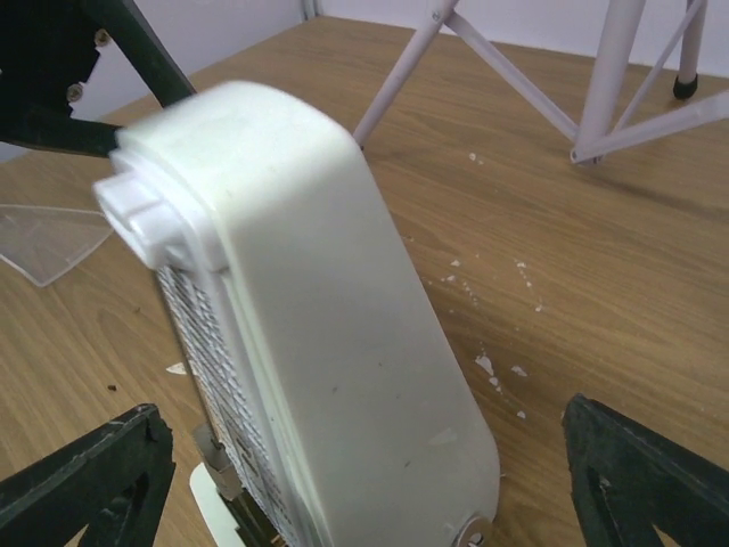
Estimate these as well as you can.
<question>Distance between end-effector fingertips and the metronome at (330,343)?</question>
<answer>0.028 m</answer>
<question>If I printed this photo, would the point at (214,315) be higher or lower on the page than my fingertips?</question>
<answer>higher</answer>
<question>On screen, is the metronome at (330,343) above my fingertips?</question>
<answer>yes</answer>
